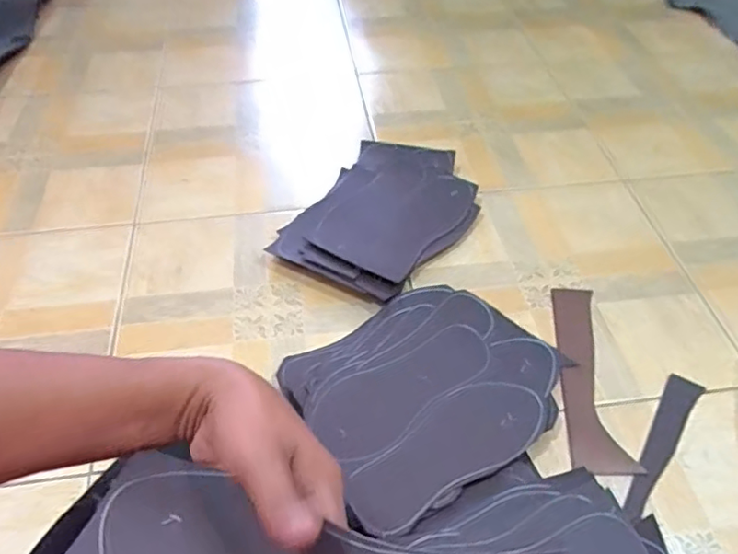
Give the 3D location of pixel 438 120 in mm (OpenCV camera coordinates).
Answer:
(127, -286, 1057)

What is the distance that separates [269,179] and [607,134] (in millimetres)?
613

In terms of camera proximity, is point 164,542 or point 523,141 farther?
point 523,141

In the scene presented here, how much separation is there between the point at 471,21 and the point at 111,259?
3.099 feet

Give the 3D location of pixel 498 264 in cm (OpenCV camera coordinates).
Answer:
(18.9, -1.8, 84.6)

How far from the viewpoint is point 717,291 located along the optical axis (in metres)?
0.852

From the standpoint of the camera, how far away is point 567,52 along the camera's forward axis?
4.056 ft

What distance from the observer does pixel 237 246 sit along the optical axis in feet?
2.839

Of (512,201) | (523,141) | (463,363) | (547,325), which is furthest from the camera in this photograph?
(523,141)

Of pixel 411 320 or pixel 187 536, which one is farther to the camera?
pixel 411 320

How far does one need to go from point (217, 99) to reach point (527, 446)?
853 millimetres

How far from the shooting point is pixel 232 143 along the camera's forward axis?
103.2 cm

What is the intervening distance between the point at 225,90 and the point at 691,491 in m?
1.011

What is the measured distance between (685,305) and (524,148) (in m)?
0.379

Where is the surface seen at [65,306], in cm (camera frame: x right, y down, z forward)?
(-41.4, 4.1, 79.0)

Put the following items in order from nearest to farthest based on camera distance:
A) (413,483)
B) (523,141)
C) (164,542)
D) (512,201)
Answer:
1. (164,542)
2. (413,483)
3. (512,201)
4. (523,141)

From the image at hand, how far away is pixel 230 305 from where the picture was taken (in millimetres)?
790

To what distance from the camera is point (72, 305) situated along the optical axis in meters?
0.791

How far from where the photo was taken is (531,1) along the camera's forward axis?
134.4cm

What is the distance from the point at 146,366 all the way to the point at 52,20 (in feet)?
4.572

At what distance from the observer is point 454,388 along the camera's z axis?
2.187 feet

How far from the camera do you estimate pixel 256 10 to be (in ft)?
4.568

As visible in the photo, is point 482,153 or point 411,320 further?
point 482,153
